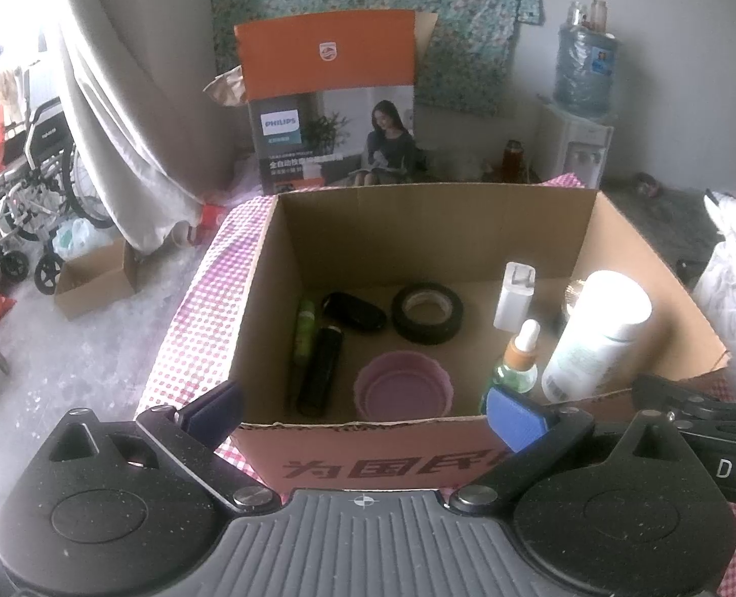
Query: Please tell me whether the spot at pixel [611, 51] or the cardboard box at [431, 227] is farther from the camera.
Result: the spot at pixel [611, 51]
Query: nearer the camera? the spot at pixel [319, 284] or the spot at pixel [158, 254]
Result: the spot at pixel [319, 284]
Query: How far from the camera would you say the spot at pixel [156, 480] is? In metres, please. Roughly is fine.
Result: 0.06 metres
